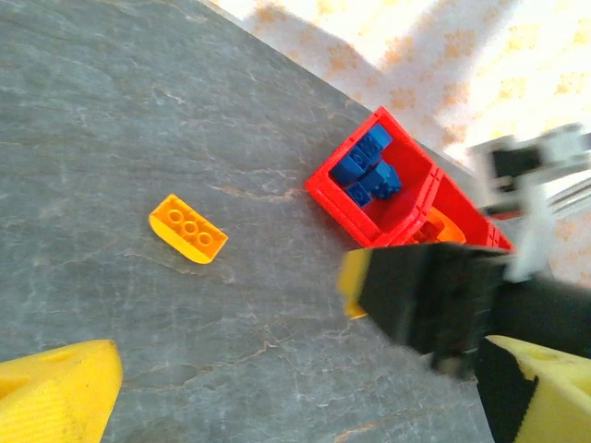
Counting only the direction the gripper points, the blue lego at (355, 191) is ahead of the jaw tips by 37 centimeters.
The horizontal offset in the image from the tool tip to the blue lego at (355, 191) is 8 centimeters right.
